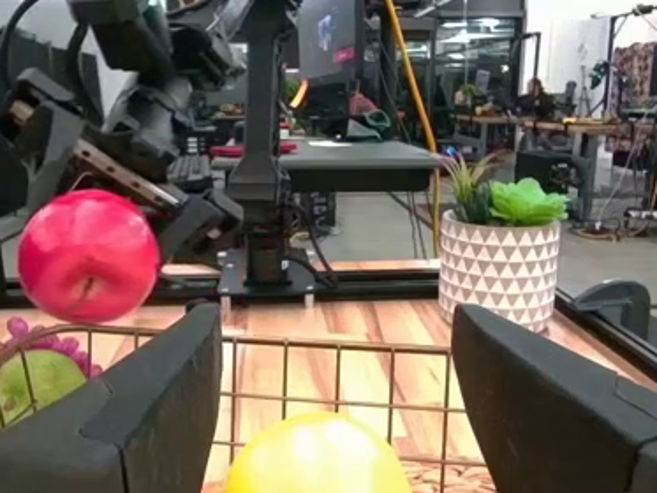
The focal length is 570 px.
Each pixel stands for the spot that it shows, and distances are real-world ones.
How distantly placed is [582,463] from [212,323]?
5.8 centimetres

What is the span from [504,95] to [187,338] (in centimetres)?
562.9

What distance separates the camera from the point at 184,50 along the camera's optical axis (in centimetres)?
45.1

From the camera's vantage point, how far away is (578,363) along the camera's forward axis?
0.08 m

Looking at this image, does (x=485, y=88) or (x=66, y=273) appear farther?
(x=485, y=88)

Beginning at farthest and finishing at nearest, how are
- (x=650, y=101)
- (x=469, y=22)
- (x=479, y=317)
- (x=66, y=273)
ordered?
(x=469, y=22), (x=650, y=101), (x=66, y=273), (x=479, y=317)

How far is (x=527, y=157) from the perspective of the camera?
16.050ft

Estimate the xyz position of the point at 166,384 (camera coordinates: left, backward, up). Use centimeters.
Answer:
(2.0, -7.1, -1.7)

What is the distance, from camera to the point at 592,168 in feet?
15.18

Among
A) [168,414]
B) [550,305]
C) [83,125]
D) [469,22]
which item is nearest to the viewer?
[168,414]

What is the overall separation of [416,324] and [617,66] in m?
4.88

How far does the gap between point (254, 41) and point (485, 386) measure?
24.82 inches

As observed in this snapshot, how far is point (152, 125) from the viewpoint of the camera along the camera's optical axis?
0.40 meters

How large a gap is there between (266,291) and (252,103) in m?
0.23

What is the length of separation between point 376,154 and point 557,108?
445.1 centimetres

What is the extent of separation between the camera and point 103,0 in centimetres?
37.3

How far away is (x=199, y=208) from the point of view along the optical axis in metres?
0.40

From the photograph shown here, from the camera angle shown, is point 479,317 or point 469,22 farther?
point 469,22

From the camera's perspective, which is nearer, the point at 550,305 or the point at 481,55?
the point at 550,305

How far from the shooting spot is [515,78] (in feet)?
17.16

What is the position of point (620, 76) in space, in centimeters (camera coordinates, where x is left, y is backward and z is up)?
(-230.2, -459.1, 134.6)

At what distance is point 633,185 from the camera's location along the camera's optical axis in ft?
15.14

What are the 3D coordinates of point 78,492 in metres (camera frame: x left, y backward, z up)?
(0.021, -0.048, -0.021)
